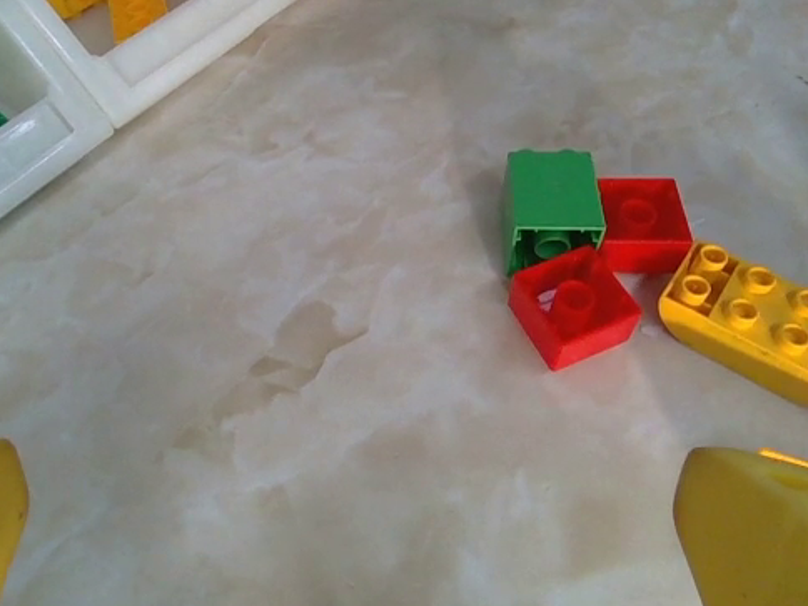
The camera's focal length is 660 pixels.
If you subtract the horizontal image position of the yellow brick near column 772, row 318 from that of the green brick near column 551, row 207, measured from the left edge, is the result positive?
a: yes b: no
b: no

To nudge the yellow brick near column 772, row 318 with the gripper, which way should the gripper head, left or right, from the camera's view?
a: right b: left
a: right

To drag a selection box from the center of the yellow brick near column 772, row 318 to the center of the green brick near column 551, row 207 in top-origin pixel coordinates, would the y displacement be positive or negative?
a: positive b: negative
b: negative

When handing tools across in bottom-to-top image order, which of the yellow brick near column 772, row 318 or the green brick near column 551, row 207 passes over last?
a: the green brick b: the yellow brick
a: the green brick

